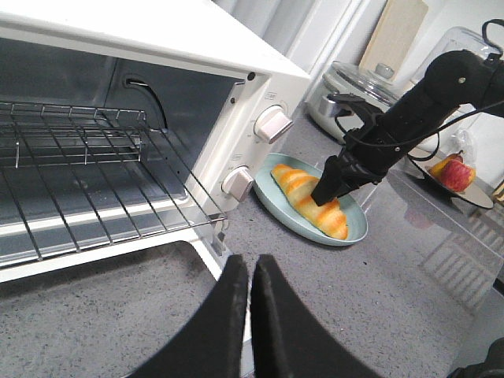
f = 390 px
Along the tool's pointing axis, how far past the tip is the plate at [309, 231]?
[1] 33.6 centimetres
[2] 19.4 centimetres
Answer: 1
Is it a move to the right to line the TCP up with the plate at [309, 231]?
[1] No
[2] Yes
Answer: 2
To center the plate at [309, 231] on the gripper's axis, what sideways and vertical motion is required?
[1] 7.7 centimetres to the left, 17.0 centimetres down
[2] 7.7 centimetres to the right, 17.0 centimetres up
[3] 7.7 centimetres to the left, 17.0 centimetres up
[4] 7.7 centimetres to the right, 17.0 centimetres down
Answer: 4
